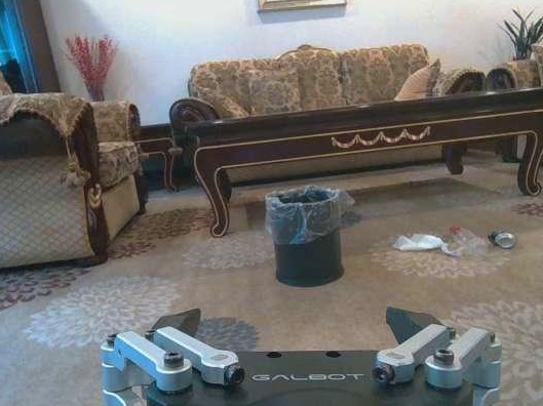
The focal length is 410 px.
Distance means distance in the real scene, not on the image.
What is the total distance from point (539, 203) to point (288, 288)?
133.5 cm

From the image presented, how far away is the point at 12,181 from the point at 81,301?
573 millimetres

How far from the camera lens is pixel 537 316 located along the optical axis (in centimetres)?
94.7

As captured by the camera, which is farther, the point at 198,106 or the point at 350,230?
the point at 198,106

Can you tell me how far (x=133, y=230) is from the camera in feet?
6.967

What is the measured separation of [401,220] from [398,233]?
0.169 metres

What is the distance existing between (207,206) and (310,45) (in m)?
2.043

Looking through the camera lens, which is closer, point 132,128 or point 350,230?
point 350,230

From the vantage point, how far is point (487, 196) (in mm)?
2048

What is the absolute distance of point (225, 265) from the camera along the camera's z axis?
1.505 metres

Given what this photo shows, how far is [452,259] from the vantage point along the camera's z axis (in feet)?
4.346

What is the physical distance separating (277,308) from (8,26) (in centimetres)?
325.1

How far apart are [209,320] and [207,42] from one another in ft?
10.204

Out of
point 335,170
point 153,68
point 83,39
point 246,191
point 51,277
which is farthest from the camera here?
point 153,68

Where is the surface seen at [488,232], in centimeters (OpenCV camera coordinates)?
(83.7, 11.4, 154.7)

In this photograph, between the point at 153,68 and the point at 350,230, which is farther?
the point at 153,68

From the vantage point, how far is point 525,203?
1856mm

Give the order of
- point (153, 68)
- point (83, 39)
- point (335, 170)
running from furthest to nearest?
1. point (153, 68)
2. point (83, 39)
3. point (335, 170)

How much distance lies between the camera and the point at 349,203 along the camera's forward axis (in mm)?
1270

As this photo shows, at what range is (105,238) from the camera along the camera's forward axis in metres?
1.678

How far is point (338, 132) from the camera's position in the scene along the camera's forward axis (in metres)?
1.808

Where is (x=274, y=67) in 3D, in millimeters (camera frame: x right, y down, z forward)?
(27, -1137, 3450)

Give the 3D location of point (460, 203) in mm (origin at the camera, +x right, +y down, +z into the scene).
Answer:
(926, 4, 1973)
